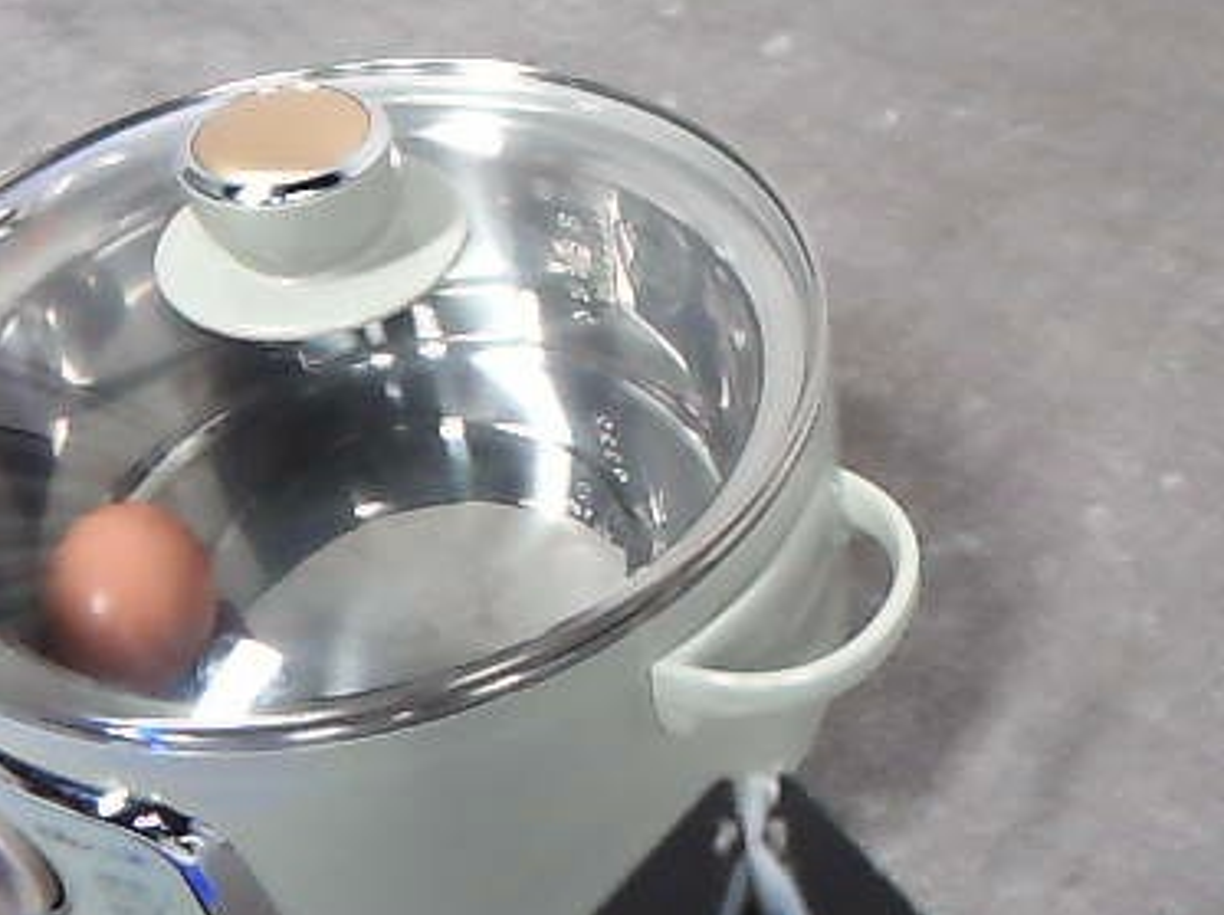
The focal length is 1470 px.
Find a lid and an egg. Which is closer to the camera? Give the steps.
Lid: pixel (329, 395), depth: about 45.1 cm
Egg: pixel (126, 582), depth: about 37.8 cm
Comparison: 37.8 < 45.1
Closer: egg
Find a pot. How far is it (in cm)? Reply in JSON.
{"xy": [434, 362], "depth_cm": 45.2}
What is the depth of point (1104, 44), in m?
0.691
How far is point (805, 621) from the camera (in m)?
0.346
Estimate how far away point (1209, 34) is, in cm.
69.4
